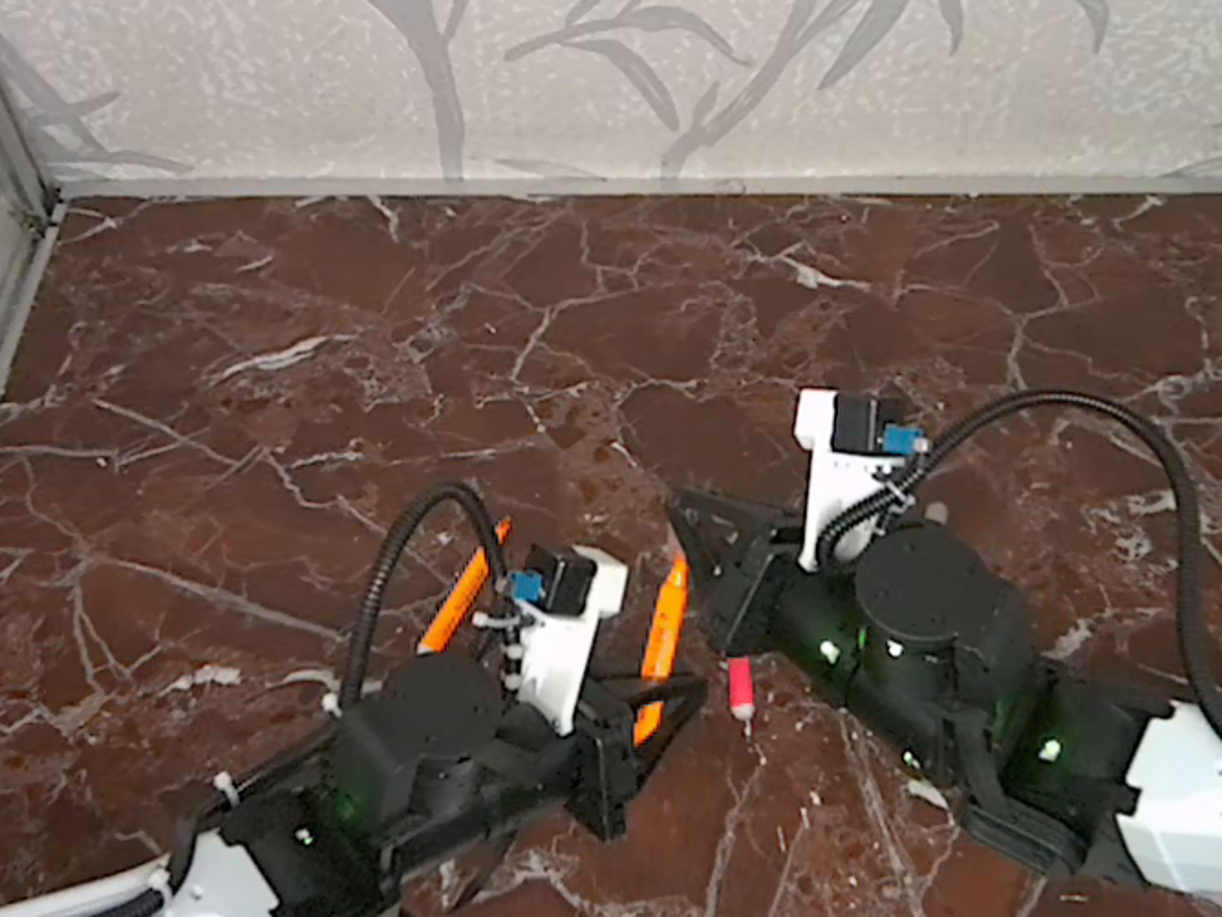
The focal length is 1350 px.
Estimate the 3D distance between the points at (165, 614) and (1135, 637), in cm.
69.4
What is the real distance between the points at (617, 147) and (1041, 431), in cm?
45.6
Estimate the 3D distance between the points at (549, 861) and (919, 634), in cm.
40.3
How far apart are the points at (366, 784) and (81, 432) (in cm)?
57.2
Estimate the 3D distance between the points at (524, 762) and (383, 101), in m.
0.691
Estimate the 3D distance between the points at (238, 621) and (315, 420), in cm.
17.8
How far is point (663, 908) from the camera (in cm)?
84.0
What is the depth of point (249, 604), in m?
0.972
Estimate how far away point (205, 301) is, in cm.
116.3
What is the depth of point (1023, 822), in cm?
57.9
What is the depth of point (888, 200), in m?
1.240
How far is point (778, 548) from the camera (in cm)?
66.2
